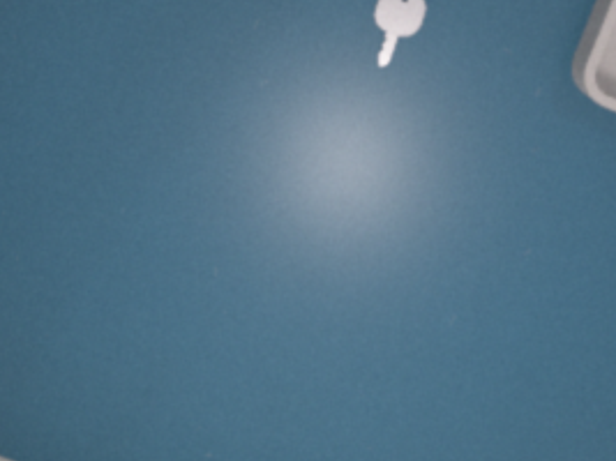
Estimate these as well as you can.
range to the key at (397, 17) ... 29.3 cm
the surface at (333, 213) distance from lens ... 35.6 cm
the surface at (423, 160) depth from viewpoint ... 33.4 cm
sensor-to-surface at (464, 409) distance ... 42.7 cm
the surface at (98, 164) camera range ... 35.6 cm
